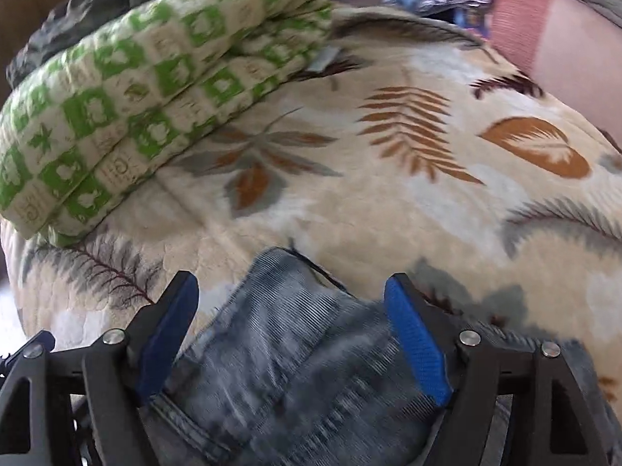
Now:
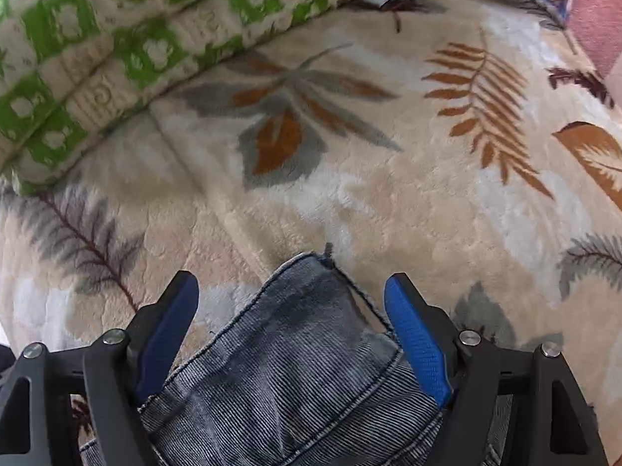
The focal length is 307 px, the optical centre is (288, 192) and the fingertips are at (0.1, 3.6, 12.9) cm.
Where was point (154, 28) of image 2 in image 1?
[154, 114]
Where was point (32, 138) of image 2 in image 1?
[69, 197]
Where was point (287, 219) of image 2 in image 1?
[263, 233]
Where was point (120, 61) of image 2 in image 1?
[133, 140]
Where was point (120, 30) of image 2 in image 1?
[132, 116]
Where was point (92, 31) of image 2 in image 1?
[114, 118]
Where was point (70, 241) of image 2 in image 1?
[104, 274]
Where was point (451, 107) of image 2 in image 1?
[381, 137]
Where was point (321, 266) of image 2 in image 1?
[287, 253]
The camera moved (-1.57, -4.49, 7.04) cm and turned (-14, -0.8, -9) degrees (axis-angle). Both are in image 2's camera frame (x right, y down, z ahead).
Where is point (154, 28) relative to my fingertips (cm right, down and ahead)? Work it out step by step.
In image 1: (154, 114)
Lens distortion: too large to triangulate
Depth ≈ 17.9 cm
Right of the camera ≈ -9.5 cm
Down from the camera ≈ -11.6 cm
From the fingertips = (right, down, depth) - fingertips = (-9.5, -11.6, 17.9) - (0.1, 3.6, 12.9) = (-9.6, -15.2, 5.0) cm
Would the fingertips close on that exact spot? no
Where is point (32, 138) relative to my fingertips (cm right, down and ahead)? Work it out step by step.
In image 1: (69, 197)
Lens distortion: too large to triangulate
Depth ≈ 15.6 cm
Right of the camera ≈ -18.0 cm
Down from the camera ≈ -3.8 cm
From the fingertips = (right, down, depth) - fingertips = (-18.0, -3.8, 15.6) - (0.1, 3.6, 12.9) = (-18.1, -7.4, 2.7) cm
Would the fingertips close on that exact spot? no
